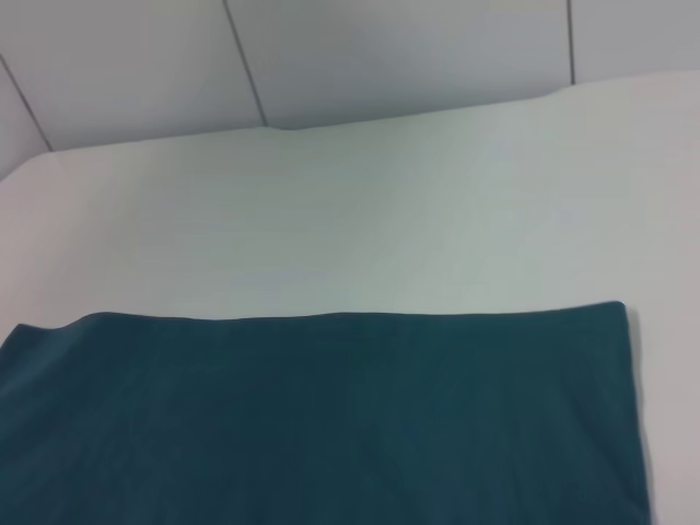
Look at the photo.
The estimated distance from the point at x=235, y=357 to the grey panelled wall at pixel x=383, y=54 is 44.1 centimetres.
By my estimate, the point at x=4, y=350 is 58.2 centimetres from the camera.
The point at x=303, y=161 is more remote from the camera than the point at x=595, y=423 by 39.9 centimetres.
Seen from the camera, the grey panelled wall at pixel x=383, y=54 lies at a depth of 78.6 centimetres.
